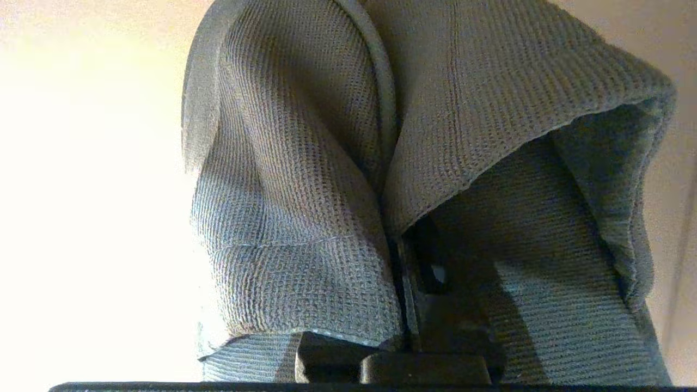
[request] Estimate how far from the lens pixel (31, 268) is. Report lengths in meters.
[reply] about 0.302m
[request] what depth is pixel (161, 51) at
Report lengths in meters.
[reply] about 0.233m
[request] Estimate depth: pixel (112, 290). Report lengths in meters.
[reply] about 0.295m
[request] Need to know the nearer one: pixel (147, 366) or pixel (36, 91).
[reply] pixel (36, 91)
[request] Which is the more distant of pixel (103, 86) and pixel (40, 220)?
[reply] pixel (40, 220)
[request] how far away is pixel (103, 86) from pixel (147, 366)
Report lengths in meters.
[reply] about 0.218m
